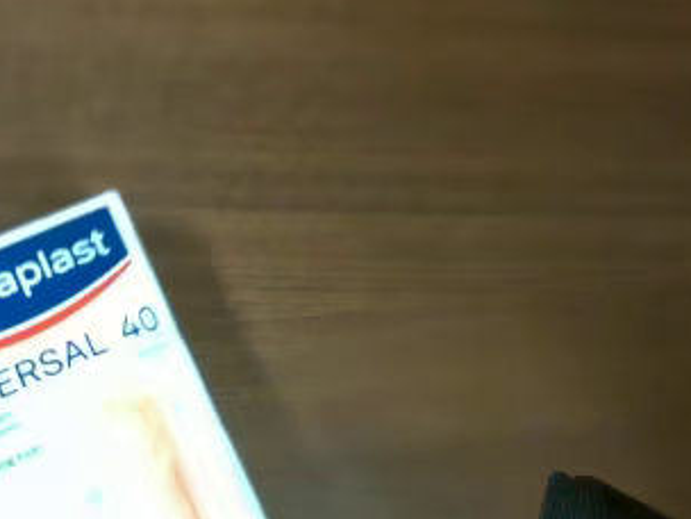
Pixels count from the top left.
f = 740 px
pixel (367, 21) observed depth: 29.9 cm
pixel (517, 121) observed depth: 31.7 cm
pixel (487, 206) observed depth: 30.4 cm
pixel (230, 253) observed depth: 26.0 cm
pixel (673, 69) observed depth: 35.4 cm
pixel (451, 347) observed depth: 28.7 cm
